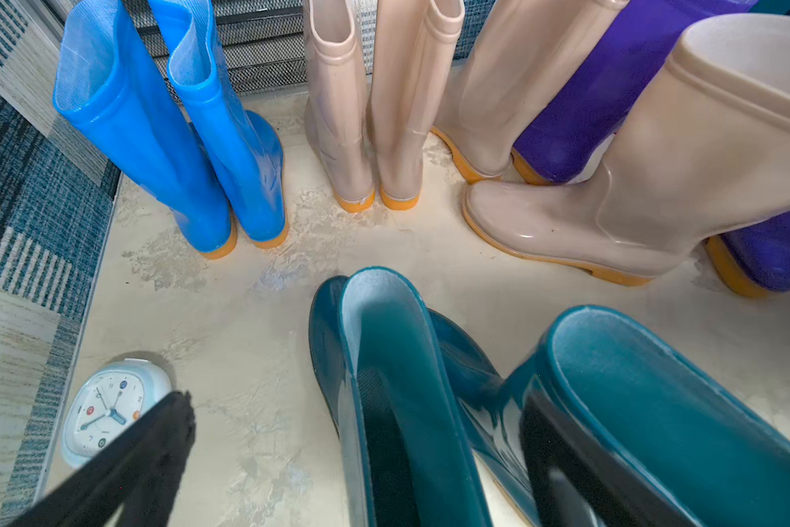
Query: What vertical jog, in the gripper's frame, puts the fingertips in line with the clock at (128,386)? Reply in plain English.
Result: The gripper's vertical error to the clock at (128,386), expressed in its own frame, is 23.2 centimeters down.
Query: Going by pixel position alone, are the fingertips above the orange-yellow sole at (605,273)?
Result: No.
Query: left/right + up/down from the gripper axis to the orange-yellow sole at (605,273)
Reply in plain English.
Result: The alignment correction needed for the orange-yellow sole at (605,273) in the gripper's frame is 30.6 centimeters to the right and 15.3 centimeters down.
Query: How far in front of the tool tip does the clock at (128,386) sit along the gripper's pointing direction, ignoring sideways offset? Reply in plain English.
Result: Depth-wise, along the approach, the clock at (128,386) lies in front of the fingers by 19.1 centimeters.
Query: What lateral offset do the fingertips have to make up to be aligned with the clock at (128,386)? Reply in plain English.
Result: The horizontal offset in the image from the tool tip to the clock at (128,386) is 25.2 centimeters to the left.
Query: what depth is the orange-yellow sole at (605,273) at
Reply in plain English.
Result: Seen from the camera, the orange-yellow sole at (605,273) lies at a depth of 41.2 centimeters.
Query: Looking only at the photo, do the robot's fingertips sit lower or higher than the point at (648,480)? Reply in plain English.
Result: In the photo, the robot's fingertips appear higher than the point at (648,480).
